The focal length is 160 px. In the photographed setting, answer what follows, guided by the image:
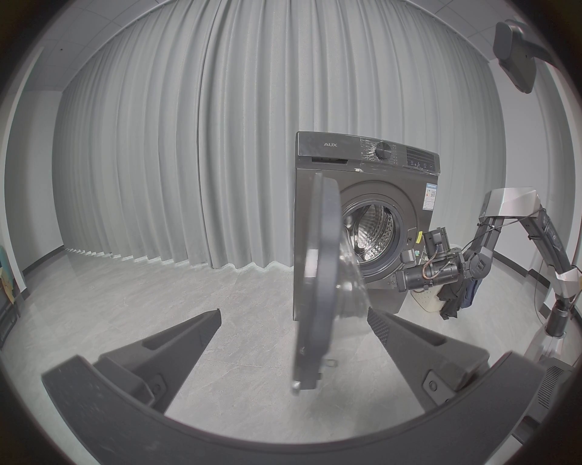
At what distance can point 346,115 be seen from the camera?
83.9 centimetres

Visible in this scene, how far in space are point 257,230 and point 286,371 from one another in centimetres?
85.0

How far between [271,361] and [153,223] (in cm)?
130.2

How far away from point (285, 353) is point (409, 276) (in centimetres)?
58.0

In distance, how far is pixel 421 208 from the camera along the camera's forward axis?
522 mm

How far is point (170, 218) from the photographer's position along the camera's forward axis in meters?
1.050

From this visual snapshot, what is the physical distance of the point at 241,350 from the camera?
0.575 metres

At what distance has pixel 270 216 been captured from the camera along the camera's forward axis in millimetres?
1104

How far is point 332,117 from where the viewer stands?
895 mm

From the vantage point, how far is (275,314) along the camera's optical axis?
0.788 metres

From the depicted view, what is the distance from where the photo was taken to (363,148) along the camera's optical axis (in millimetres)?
460

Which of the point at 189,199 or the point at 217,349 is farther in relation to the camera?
the point at 189,199

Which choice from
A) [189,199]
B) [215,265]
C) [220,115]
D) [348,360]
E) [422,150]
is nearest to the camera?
[422,150]

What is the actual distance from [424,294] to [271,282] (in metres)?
1.001

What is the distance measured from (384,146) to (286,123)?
666 millimetres

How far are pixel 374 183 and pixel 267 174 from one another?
71.6cm

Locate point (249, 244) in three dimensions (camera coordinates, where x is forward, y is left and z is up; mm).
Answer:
(1194, 314, -92)

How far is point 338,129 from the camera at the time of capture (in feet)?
2.963

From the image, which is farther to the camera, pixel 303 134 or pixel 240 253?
pixel 240 253

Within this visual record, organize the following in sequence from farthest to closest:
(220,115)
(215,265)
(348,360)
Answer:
(215,265) > (220,115) > (348,360)

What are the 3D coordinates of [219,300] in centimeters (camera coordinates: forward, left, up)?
(86.5, 43.4, -41.6)

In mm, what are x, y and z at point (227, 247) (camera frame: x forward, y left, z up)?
(1172, 485, -116)
